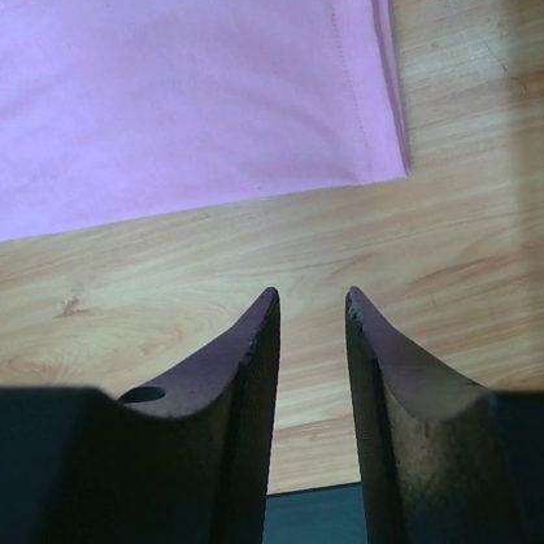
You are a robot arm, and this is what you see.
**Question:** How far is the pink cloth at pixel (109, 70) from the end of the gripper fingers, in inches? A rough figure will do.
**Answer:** About 6 inches

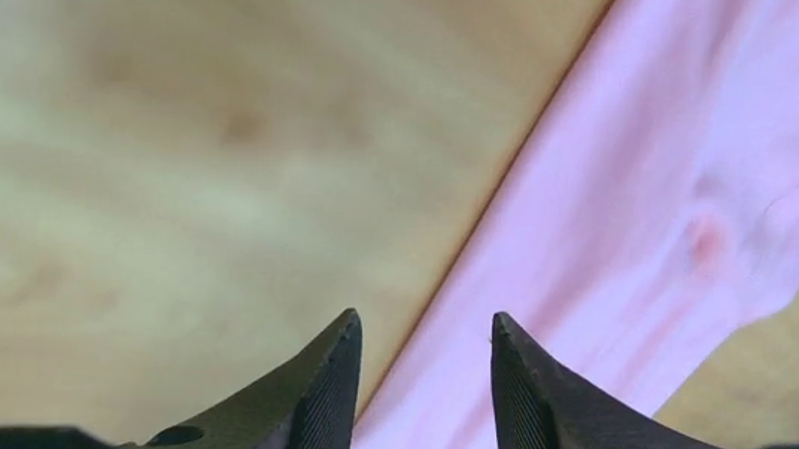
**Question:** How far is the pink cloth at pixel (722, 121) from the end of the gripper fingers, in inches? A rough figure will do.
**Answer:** About 6 inches

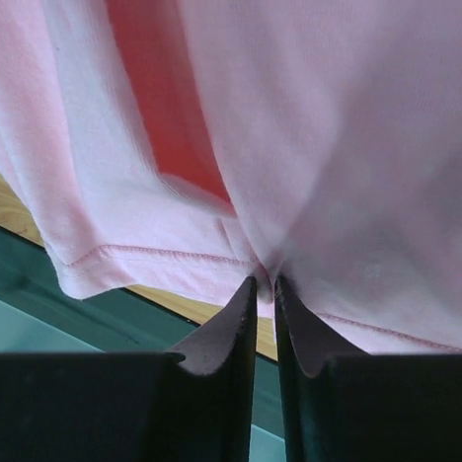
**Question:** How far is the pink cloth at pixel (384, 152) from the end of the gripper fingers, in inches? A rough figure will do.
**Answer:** About 3 inches

